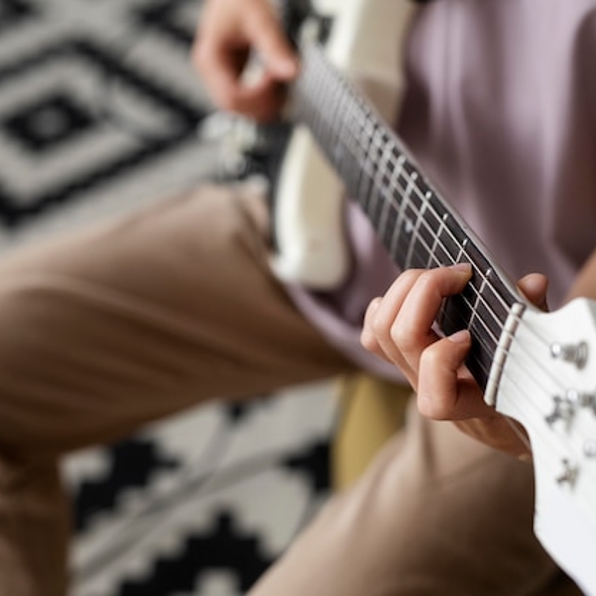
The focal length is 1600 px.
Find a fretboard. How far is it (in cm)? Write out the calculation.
Position in the image: (400, 202)
Opposite edges: (303, 47), (498, 339)
Size in the image = sqrt((498 - 303)^2 + (339 - 47)^2) = 351 px
Physical size ≈ 25.0 cm
Depth = focal length * physical size / size in the image = 1600 * 25.0 / 351 = 114.0 cm
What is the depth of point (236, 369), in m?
1.472
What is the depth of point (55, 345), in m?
1.413
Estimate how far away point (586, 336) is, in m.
0.914
